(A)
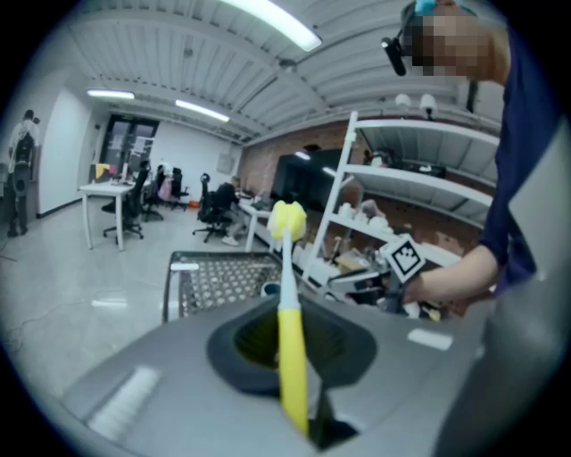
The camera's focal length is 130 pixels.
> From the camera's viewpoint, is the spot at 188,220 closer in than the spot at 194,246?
No
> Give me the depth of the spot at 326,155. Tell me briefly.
Somewhere near 1.29 m.
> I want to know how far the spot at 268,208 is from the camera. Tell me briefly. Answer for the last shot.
Depth: 2.36 m.
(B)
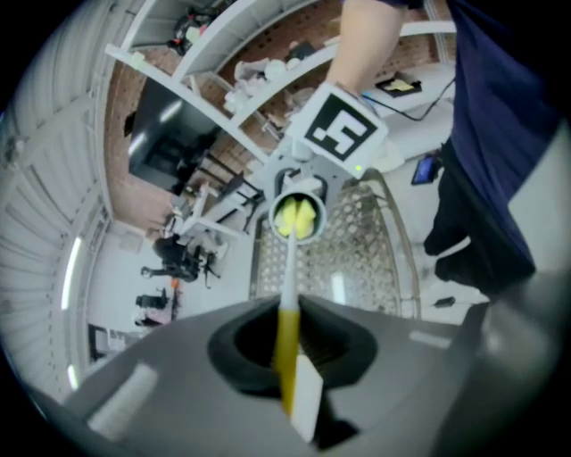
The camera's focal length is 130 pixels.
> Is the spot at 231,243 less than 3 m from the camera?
Yes
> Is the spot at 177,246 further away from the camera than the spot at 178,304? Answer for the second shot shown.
No
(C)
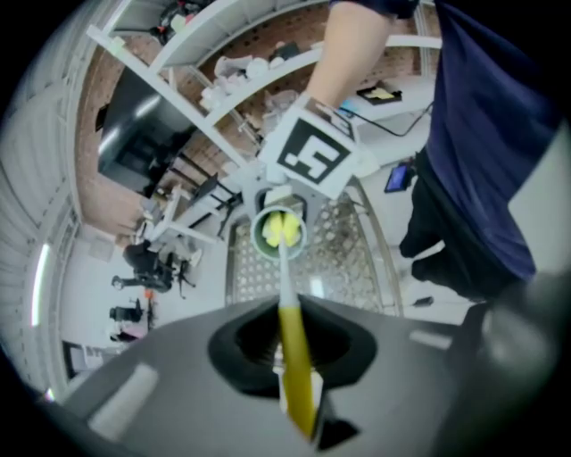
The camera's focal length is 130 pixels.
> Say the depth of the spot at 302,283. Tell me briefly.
I'd estimate 0.40 m.
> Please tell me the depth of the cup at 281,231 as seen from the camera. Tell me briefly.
Close to 0.19 m.
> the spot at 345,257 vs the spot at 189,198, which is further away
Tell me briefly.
the spot at 189,198
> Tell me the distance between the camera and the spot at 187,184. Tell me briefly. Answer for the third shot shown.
Its depth is about 1.43 m.
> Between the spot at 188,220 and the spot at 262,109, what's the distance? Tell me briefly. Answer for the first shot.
About 2.99 m, straight-line.
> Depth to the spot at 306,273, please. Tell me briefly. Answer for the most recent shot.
Around 0.40 m.
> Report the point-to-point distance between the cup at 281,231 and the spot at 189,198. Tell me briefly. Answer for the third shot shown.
Close to 1.90 m.
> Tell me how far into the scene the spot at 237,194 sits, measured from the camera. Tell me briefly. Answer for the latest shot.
Roughly 1.77 m from the viewpoint.
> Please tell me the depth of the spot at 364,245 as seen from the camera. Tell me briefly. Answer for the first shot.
Its depth is about 1.33 m.
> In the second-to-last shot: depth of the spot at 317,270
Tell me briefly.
Estimated at 0.43 m.
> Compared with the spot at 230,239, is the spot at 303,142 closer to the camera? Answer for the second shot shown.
Yes
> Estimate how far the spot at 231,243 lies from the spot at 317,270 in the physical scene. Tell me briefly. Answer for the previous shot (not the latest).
Somewhere around 1.82 m.
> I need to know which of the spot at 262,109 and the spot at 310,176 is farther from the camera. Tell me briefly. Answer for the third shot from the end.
The spot at 262,109 is deeper.
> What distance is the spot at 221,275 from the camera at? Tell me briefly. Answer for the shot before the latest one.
1.87 m, roughly.
